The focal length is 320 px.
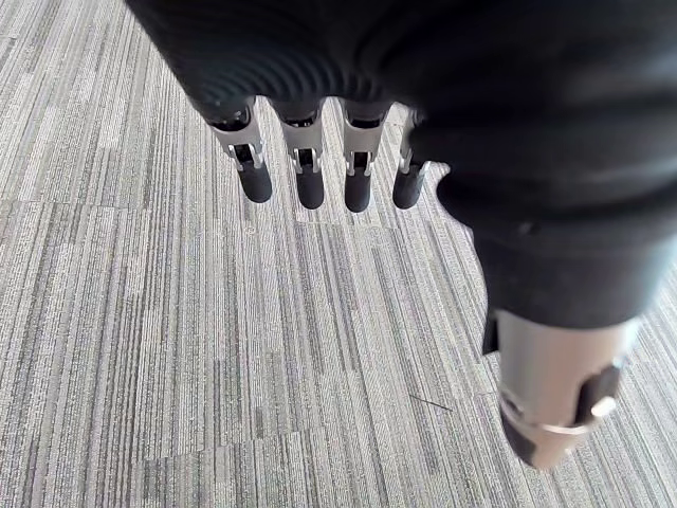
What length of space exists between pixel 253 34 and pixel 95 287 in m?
0.67

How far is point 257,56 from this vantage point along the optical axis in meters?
0.07

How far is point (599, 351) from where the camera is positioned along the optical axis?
51 millimetres

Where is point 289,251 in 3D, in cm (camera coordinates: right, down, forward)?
(-13.9, -2.8, 76.0)

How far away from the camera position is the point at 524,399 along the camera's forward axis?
2.42 inches

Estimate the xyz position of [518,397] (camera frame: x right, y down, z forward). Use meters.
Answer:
(0.033, 0.026, 0.062)

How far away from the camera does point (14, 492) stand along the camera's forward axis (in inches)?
16.22

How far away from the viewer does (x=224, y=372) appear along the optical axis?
58.5 centimetres

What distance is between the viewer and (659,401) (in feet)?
3.48

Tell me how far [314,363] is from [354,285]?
21.9cm

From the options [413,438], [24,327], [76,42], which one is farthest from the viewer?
[76,42]

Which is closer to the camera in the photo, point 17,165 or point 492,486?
point 17,165

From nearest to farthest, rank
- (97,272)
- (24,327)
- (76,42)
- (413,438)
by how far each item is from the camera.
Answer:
1. (24,327)
2. (97,272)
3. (413,438)
4. (76,42)

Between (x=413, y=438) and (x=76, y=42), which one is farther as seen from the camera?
(x=76, y=42)

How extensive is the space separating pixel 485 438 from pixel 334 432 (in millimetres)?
372

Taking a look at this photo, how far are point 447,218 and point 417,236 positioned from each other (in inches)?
6.83

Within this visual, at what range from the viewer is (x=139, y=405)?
51.3 centimetres

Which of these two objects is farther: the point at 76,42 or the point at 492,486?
the point at 76,42

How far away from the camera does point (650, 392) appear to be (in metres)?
1.06

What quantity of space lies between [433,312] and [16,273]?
2.798 ft

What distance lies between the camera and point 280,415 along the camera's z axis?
59.0 centimetres

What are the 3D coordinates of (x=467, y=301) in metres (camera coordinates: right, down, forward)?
(0.345, 0.109, 0.919)

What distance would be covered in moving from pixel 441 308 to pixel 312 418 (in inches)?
17.67
